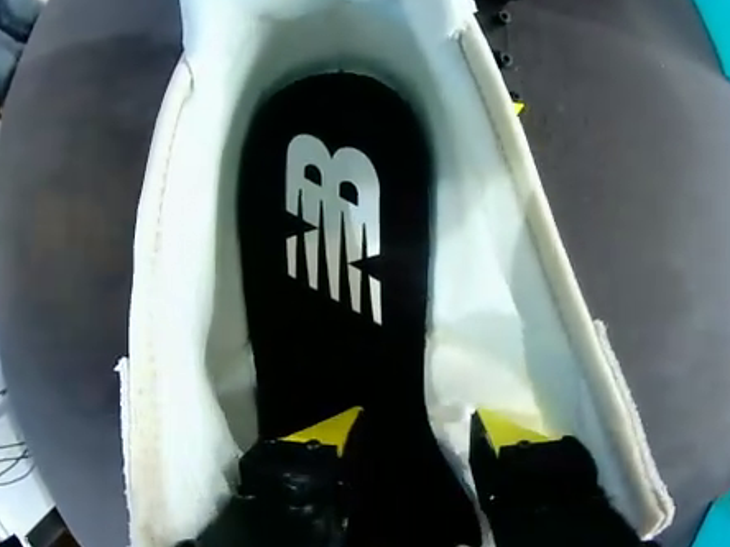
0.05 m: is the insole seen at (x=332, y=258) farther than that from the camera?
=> Yes.
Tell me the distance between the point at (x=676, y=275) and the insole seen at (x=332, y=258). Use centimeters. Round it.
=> 19 cm.
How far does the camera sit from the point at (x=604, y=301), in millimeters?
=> 145 mm.
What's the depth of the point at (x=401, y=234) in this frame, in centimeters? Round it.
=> 10 cm.
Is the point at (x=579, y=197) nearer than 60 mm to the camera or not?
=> No.
